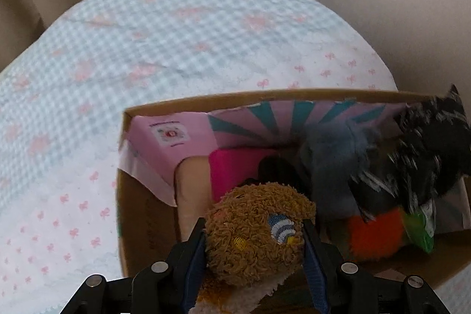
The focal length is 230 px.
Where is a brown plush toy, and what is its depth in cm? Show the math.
Location: (254, 236)
Opposite edges: (206, 240), (301, 229)
Apparent size = sqrt((301 - 206)^2 + (240 - 229)^2) = 96 px
True size: about 4.5 cm
Distance = focal length * true size / apparent size = 230 * 4.5 / 96 = 10.8 cm
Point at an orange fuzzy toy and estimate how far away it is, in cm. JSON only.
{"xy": [378, 238], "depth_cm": 18.9}
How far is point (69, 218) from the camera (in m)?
0.228
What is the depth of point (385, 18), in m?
0.344
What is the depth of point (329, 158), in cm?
16.9
